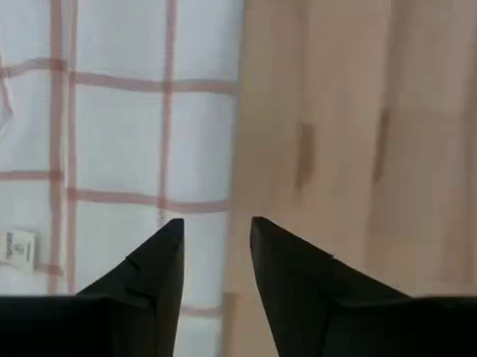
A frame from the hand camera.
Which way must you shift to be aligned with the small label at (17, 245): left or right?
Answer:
left
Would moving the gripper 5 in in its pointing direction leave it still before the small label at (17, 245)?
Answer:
no
